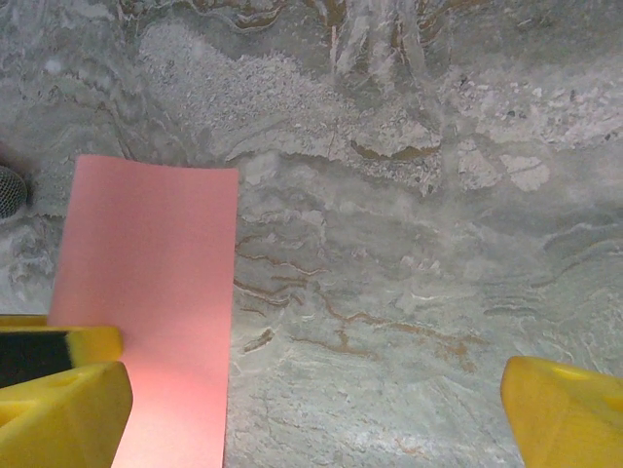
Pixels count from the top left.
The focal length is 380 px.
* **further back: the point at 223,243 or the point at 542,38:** The point at 223,243
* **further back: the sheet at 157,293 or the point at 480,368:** The sheet at 157,293
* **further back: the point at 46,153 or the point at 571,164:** The point at 46,153
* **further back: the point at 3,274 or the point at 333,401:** The point at 3,274
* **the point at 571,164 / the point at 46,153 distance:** 40.3 centimeters
